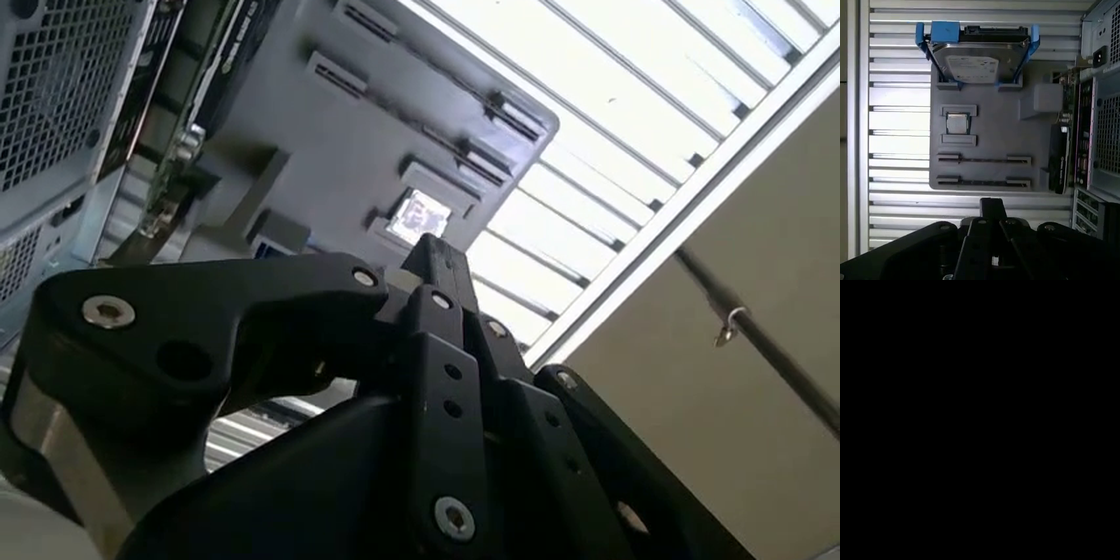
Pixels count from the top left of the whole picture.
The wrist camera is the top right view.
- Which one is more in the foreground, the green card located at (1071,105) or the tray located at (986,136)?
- The green card is closer.
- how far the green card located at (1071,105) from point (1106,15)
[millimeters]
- Roughly 141 millimetres.
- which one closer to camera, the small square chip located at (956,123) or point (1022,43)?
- point (1022,43)
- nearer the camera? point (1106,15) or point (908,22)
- Point (1106,15) is closest.
